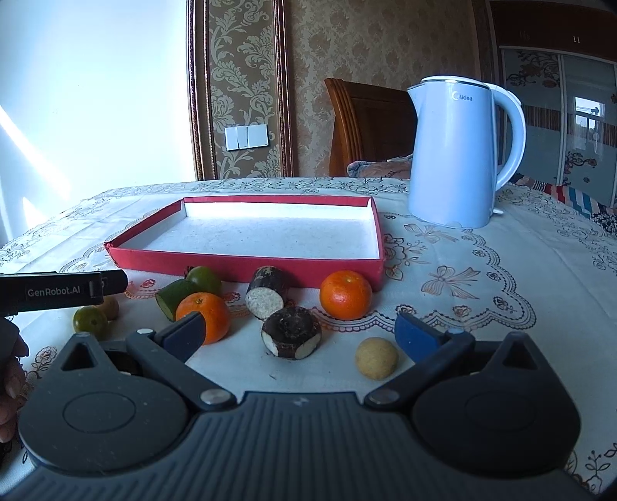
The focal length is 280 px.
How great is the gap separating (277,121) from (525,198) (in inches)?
36.83

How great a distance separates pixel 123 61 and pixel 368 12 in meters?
1.28

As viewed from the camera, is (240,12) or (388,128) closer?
(240,12)

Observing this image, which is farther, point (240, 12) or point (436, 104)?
point (240, 12)

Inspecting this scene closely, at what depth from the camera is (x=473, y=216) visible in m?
0.39

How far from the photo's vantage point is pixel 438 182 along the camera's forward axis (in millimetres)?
392

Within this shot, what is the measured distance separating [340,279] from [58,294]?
7.93 inches

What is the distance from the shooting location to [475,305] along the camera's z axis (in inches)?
8.71

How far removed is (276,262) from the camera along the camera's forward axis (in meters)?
0.26

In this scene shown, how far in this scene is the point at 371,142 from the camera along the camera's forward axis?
4.273 ft

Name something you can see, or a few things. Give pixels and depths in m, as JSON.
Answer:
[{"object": "black bar", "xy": [62, 291], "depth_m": 0.121}]

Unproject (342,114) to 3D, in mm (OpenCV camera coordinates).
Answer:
(188, -580, 1189)

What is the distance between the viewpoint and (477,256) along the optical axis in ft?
0.99

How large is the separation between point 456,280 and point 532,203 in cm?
46.2

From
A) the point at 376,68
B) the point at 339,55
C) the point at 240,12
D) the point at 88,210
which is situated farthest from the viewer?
the point at 376,68

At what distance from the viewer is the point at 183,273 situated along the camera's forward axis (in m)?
0.29

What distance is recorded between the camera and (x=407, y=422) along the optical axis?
47 millimetres

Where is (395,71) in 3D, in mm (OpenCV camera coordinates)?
(568, -1025, 1425)
